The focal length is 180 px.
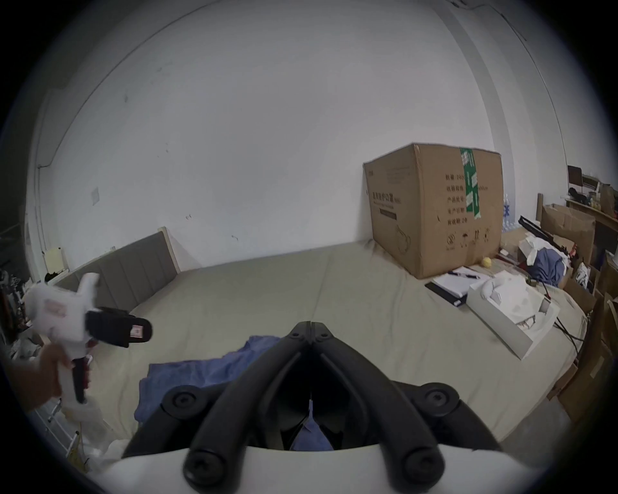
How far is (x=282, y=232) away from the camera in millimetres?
1189

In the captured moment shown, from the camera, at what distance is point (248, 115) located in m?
0.945

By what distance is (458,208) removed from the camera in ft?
1.738

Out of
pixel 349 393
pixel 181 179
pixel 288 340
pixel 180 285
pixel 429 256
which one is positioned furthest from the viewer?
pixel 181 179

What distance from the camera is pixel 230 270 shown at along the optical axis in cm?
107.0

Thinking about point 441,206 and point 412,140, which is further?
point 412,140

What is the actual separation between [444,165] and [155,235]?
5.574 feet

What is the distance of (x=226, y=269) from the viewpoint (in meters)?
1.085

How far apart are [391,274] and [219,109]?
4.706 feet

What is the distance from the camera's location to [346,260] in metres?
0.914

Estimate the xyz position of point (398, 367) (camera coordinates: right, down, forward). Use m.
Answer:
(0.196, 0.262, 0.311)

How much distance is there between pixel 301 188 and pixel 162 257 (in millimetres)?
1123

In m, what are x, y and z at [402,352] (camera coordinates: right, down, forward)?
(0.218, 0.246, 0.346)

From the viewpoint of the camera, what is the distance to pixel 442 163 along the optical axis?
0.487 m

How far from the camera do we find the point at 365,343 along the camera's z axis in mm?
402

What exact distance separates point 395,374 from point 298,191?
1054 millimetres

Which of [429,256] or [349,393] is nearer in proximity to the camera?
[349,393]

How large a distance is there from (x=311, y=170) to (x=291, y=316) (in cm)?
87.0

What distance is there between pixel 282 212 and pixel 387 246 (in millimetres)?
671

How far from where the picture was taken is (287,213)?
1.153 meters

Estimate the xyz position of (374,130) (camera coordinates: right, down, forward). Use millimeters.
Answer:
(427, -765, 990)

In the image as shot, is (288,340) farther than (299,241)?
No

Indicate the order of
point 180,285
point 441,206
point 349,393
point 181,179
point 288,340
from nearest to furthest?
point 349,393, point 288,340, point 441,206, point 180,285, point 181,179
